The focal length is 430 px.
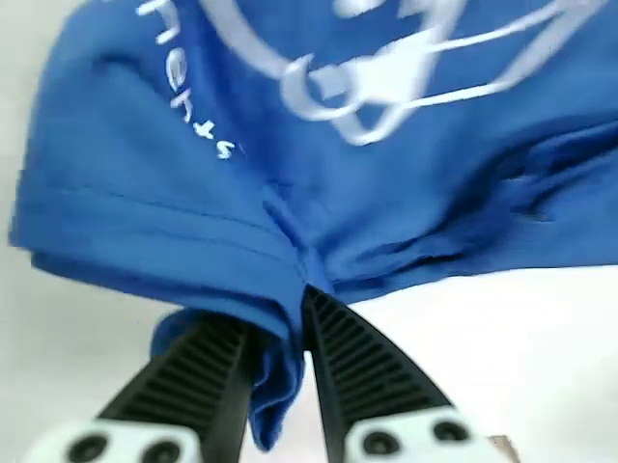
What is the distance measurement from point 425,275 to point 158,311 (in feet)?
0.434

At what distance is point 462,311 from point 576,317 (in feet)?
0.202

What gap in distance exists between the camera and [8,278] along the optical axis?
21.0 cm

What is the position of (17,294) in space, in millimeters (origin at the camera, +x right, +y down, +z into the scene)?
(-143, 31, 214)

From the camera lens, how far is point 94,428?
73 millimetres

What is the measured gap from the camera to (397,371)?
3.50 inches

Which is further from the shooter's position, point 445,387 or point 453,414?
point 445,387

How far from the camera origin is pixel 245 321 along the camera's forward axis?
109 millimetres

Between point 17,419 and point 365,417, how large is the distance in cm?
26.3

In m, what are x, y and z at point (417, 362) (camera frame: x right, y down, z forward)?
(0.060, 0.072, 0.240)

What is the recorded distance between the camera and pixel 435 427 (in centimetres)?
7.6

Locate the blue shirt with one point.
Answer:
(318, 163)

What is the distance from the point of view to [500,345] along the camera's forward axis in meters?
0.236

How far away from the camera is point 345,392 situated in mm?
85

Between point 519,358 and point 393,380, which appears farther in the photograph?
point 519,358

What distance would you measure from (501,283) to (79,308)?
0.691ft

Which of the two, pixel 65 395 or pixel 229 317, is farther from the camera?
pixel 65 395

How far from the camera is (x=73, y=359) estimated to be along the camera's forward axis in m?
0.234
